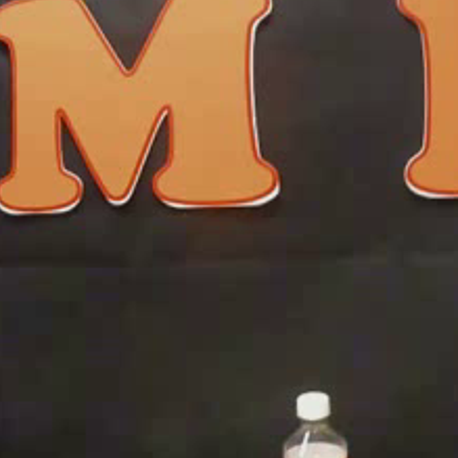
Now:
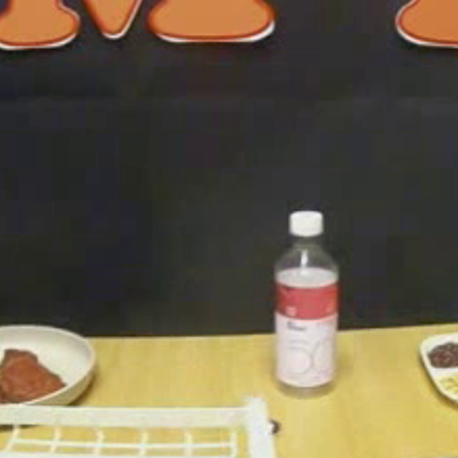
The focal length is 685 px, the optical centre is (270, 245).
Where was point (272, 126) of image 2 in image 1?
[283, 288]
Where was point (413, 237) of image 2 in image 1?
[431, 388]
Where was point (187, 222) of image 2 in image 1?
[199, 384]
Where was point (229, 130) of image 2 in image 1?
[237, 293]
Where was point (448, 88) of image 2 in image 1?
out of view
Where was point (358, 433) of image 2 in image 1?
out of view
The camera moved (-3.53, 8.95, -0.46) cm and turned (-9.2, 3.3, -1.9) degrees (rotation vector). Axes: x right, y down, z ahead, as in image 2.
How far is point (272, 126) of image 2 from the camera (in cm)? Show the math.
Same point in image 1: (283, 288)
Lens distortion: too large to triangulate
Depth ~ 79.7 cm
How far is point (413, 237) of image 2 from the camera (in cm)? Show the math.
Same point in image 1: (431, 388)
Lens distortion: too large to triangulate
Depth ~ 83.9 cm
